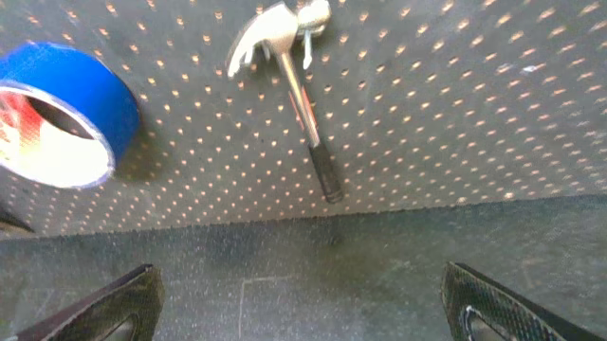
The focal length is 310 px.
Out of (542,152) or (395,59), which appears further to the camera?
(542,152)

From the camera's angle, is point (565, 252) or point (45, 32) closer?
point (45, 32)

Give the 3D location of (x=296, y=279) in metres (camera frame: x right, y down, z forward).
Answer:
(-0.006, 0.118, 0.344)

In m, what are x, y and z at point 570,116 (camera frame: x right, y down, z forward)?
(0.226, -0.048, 0.259)

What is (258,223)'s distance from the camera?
38.2cm

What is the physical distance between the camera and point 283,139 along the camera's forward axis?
275mm

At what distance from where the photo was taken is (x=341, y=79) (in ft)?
0.747

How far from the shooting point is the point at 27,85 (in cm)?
17.4

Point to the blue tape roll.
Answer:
(60, 113)

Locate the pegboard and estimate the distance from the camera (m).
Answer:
(493,105), 0.249 m

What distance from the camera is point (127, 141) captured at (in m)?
0.237

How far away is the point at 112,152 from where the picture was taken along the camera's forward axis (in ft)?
0.704

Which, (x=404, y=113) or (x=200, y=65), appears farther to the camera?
(x=404, y=113)

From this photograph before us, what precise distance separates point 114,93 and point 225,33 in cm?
9.0

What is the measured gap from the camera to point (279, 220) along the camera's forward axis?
0.380 metres

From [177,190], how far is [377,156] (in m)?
0.211

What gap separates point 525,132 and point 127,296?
317mm

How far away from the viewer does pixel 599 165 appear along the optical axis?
0.310 m

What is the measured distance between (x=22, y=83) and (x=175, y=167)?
141 millimetres
